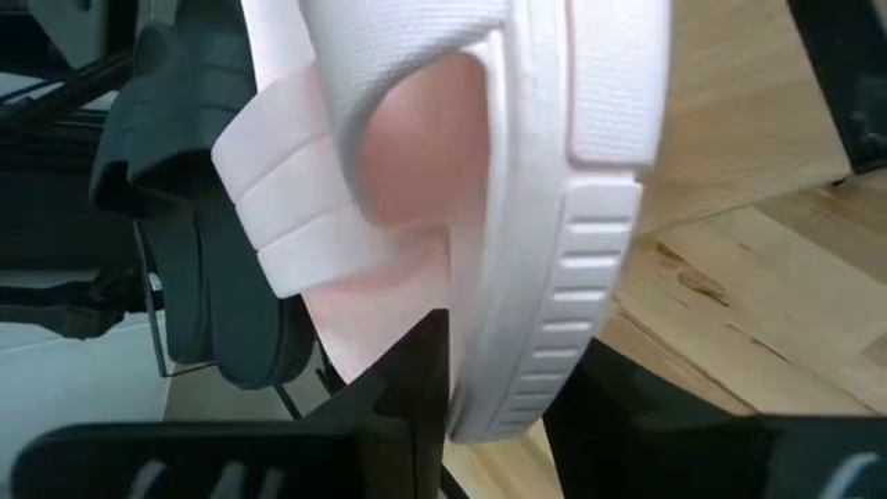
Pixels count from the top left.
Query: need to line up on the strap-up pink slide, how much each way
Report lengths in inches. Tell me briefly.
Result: Jog 0.6 inches left and 1.5 inches up.
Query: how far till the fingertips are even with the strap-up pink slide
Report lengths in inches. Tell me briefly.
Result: Around 1.1 inches to go.
